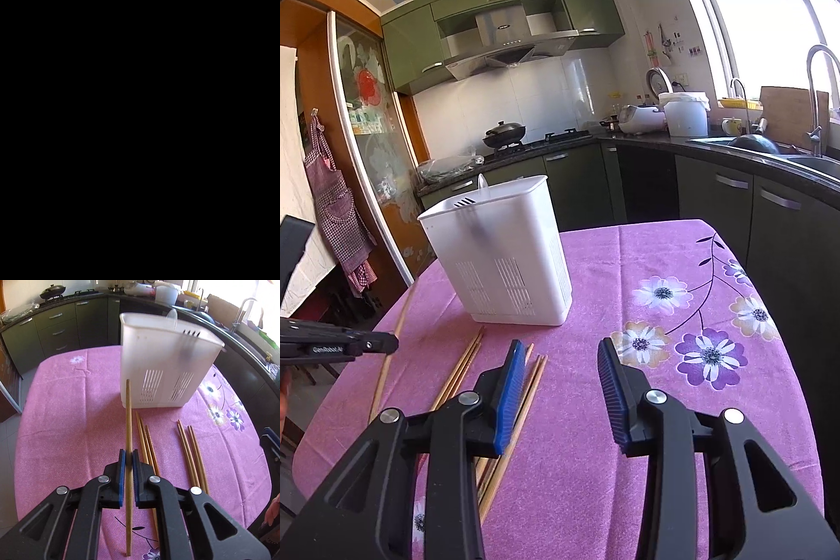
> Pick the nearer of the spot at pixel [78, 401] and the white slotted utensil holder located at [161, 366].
white slotted utensil holder located at [161, 366]
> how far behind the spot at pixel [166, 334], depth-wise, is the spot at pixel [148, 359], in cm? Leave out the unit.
3.1
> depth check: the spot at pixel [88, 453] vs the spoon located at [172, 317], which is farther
spot at pixel [88, 453]
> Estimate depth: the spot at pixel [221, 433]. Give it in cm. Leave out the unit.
25.2
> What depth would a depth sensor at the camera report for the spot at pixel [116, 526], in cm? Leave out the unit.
14.2
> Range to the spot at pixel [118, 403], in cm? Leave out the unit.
25.2
